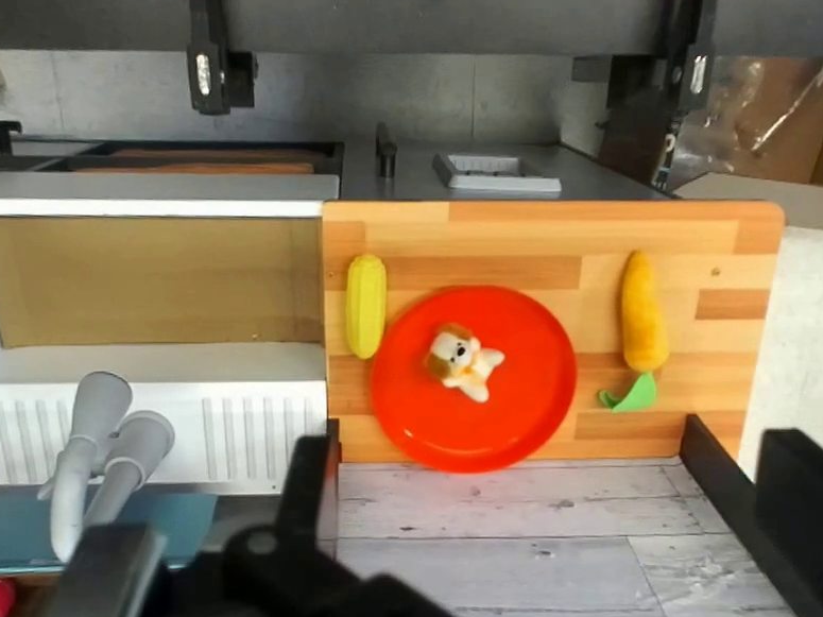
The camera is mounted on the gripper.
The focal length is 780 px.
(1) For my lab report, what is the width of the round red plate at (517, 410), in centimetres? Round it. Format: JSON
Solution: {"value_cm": 18}
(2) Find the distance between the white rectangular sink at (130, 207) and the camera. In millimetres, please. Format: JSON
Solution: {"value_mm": 660}
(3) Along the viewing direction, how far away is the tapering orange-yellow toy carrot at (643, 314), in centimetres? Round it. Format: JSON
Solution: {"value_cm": 64}
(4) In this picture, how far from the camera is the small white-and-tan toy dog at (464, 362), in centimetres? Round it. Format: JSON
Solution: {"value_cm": 62}
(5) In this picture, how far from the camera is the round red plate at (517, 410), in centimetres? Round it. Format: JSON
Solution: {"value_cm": 68}
